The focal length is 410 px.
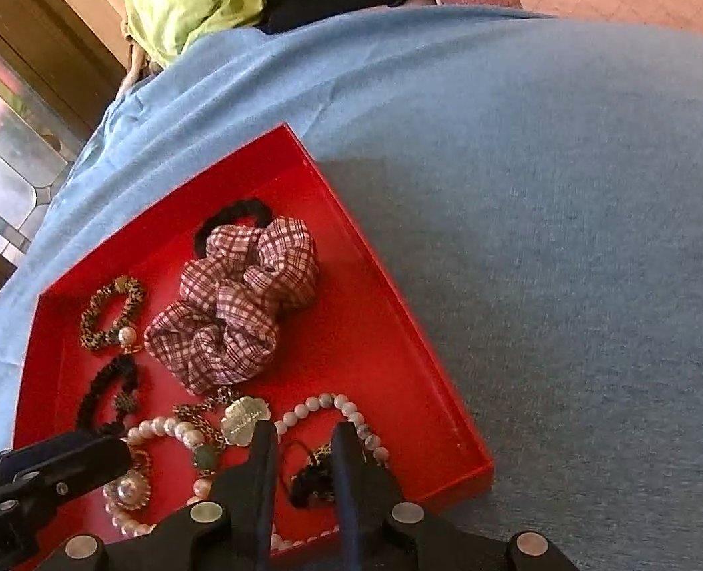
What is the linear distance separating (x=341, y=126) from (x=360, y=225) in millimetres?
115

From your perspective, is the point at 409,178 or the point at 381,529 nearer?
the point at 381,529

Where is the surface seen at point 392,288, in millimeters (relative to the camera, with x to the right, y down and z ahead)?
(15, 1, 145)

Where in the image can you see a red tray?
(413,348)

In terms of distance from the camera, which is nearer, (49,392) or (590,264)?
(590,264)

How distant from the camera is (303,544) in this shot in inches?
3.94

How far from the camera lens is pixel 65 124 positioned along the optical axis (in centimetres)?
78.5

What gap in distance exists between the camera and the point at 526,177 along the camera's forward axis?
0.201m

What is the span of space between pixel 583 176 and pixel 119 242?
30.2 centimetres

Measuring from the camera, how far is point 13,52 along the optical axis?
0.610 m

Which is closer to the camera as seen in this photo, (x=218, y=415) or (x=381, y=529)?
(x=381, y=529)

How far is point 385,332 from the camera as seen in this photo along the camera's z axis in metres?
0.174

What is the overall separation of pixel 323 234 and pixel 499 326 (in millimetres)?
109

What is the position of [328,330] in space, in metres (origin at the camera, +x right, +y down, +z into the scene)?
(-0.010, 0.020, 0.185)

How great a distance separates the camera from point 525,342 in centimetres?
15.0

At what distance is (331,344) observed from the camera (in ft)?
0.589

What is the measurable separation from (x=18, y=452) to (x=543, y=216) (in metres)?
0.278

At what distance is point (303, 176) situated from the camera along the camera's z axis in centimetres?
26.5
